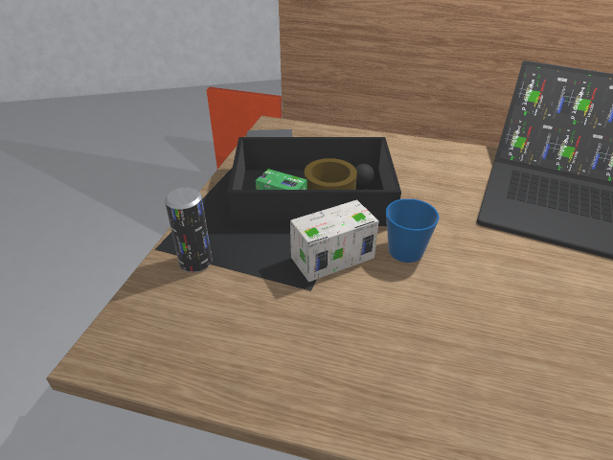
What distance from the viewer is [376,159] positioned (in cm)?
99.5

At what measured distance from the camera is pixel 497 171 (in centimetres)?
99.1

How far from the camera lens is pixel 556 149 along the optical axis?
97.0 cm

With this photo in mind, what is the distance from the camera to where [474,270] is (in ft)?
2.534

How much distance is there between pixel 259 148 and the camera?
97.6cm

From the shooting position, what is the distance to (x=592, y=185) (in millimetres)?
949

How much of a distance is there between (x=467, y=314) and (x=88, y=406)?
1.381 meters

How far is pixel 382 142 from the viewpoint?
958 mm

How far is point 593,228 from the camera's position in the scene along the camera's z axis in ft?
2.755

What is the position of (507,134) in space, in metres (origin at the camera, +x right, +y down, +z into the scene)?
(0.429, -0.204, 1.001)

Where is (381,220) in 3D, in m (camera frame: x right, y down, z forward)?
(0.137, -0.016, 0.855)

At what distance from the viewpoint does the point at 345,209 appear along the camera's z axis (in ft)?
2.519

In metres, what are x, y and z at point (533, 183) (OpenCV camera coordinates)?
(0.464, -0.095, 0.953)
